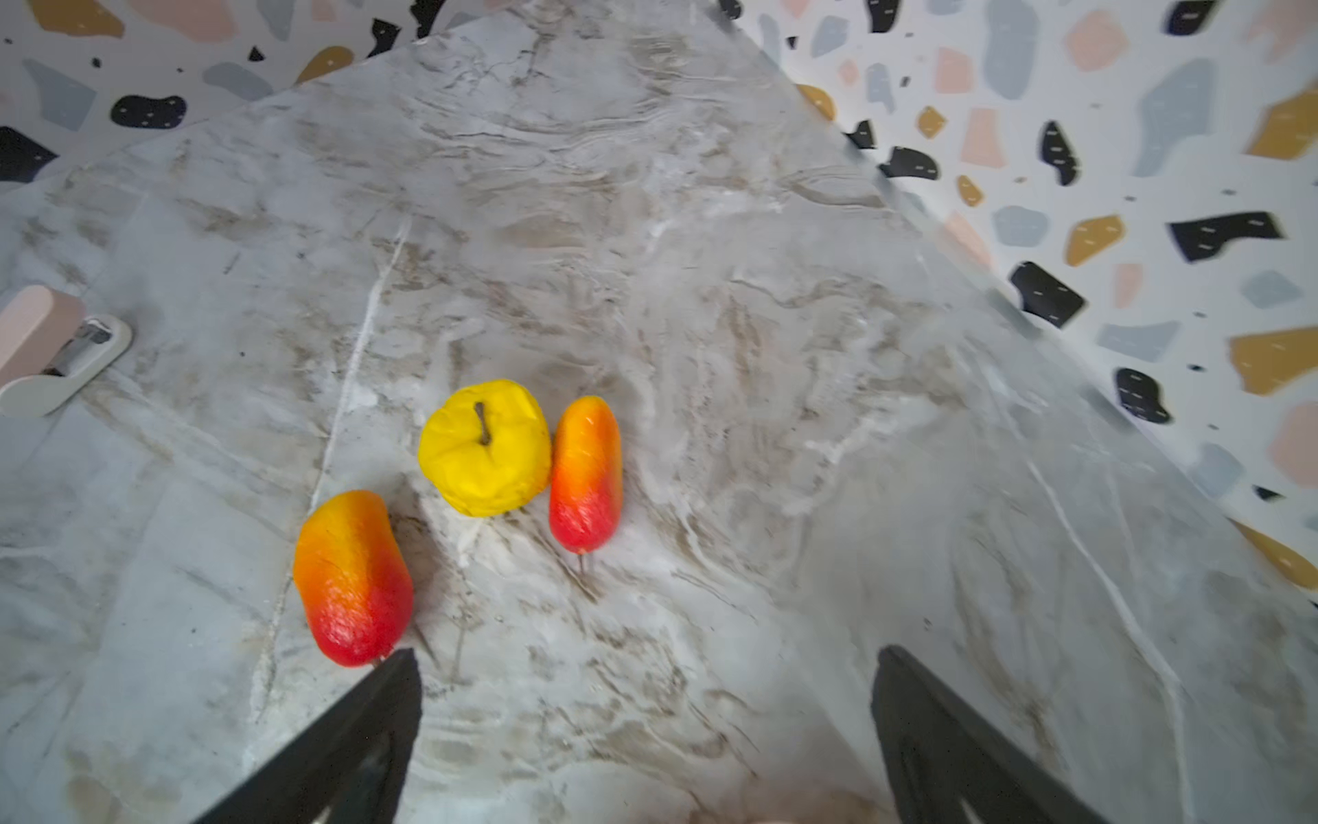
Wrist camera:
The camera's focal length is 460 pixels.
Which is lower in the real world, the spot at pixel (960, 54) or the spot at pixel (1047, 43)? the spot at pixel (960, 54)
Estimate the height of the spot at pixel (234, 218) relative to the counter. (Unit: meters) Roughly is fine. 0.00 m
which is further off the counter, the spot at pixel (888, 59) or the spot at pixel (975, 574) the spot at pixel (888, 59)
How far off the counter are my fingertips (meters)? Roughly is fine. 0.18 m
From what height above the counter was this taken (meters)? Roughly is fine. 0.29 m
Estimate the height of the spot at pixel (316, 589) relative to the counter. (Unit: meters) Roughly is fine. 0.04 m
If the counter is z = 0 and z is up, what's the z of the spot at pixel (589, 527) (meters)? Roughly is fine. 0.03 m
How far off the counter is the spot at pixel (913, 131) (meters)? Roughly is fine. 0.02 m
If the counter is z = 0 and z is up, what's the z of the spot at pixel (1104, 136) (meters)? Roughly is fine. 0.10 m
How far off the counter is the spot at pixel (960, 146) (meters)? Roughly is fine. 0.04 m
